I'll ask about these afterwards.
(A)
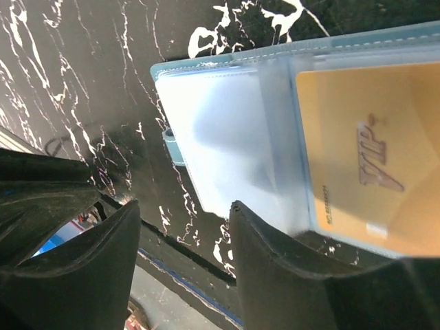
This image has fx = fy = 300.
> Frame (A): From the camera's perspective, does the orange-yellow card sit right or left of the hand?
right
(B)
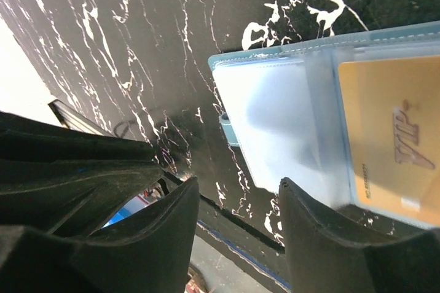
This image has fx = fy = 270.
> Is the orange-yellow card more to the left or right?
right
